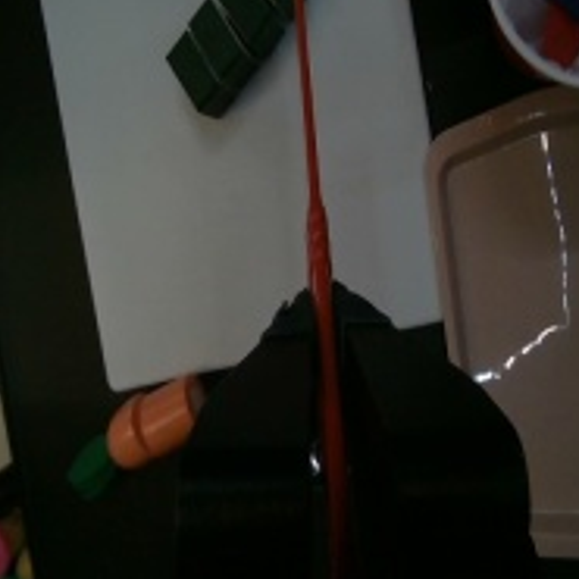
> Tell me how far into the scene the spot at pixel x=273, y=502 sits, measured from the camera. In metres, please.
Close to 0.071 m.
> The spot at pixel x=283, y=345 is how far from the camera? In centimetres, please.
10.5 cm, roughly.
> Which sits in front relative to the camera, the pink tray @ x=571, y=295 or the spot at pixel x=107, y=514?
Should be the pink tray @ x=571, y=295.
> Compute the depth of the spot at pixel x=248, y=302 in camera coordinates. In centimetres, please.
Its depth is about 36.5 cm.
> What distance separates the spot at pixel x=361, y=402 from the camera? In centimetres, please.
Its depth is about 9.2 cm.
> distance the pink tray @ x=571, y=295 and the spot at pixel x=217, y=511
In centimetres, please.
Roughly 30.4 cm in a straight line.
